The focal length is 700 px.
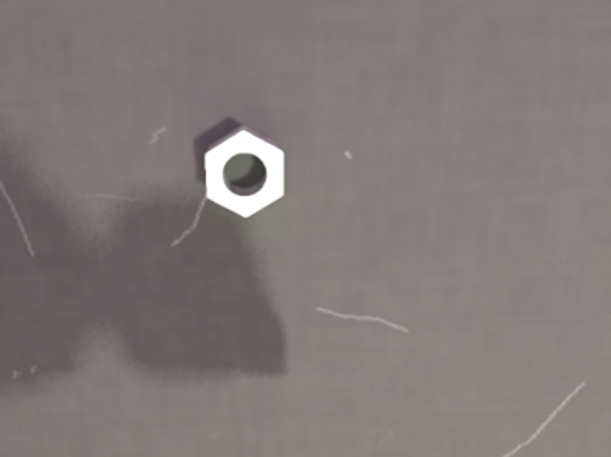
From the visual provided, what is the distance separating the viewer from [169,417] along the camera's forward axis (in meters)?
0.178

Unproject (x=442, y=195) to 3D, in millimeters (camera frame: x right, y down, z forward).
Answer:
(31, -7, 166)

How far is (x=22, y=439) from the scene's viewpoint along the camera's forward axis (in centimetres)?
17.7

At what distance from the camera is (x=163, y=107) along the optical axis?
15.5 cm

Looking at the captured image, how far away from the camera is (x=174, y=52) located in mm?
151

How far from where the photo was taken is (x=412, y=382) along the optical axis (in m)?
0.180

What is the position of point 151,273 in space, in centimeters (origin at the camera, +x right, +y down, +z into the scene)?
(-3.7, 1.1, 16.6)

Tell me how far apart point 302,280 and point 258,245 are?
0.54 inches

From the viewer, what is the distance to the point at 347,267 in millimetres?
169

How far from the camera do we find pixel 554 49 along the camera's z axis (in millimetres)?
158

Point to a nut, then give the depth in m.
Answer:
(245, 195), 0.156 m

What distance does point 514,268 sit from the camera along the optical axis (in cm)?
17.3
